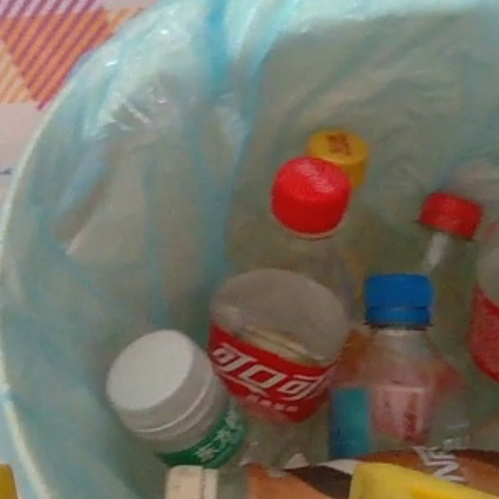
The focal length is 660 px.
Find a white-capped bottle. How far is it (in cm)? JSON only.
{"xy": [167, 395], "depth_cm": 24.3}
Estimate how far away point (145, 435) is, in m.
0.25
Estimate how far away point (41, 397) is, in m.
0.20
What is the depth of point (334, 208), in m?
0.26
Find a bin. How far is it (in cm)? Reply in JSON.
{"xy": [429, 29], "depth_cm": 28.1}
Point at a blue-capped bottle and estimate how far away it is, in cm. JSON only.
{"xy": [400, 398], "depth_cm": 28.5}
